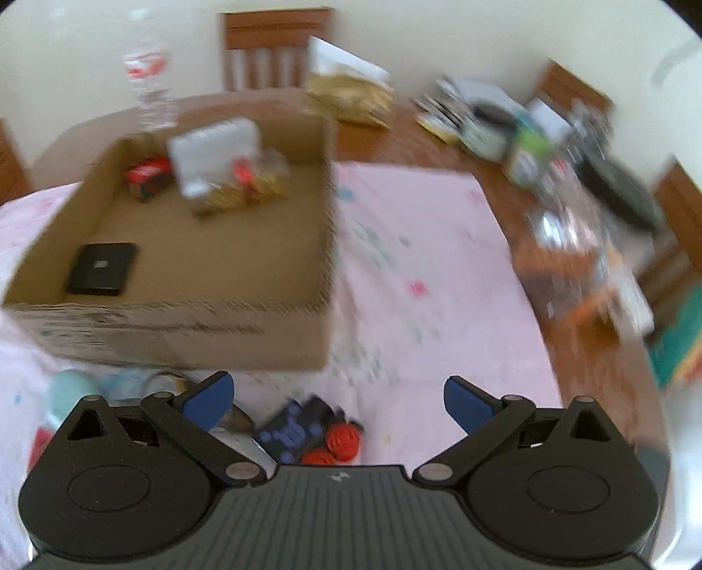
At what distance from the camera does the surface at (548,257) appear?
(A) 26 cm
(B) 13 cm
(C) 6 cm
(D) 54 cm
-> A
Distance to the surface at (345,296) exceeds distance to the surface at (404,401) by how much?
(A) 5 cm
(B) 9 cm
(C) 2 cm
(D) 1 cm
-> A
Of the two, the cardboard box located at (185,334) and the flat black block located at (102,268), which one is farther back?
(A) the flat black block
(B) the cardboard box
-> A
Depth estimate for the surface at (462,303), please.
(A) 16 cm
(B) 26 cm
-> B
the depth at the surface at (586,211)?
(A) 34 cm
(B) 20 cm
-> B
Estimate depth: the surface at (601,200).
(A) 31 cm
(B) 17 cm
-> B
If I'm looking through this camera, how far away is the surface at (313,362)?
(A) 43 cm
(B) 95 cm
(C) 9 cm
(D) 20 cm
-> D
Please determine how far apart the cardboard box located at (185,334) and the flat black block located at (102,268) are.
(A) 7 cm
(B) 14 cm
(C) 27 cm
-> B
